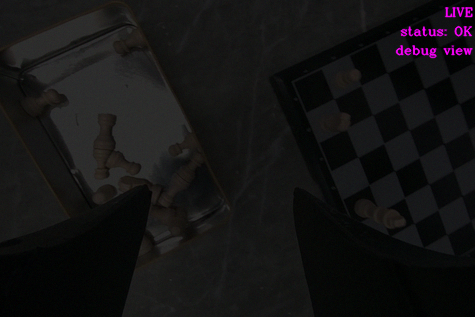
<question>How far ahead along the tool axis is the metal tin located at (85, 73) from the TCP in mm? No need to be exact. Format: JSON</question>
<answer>{"answer_mm": 137}</answer>
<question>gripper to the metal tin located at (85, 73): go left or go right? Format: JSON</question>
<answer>{"answer": "left"}</answer>
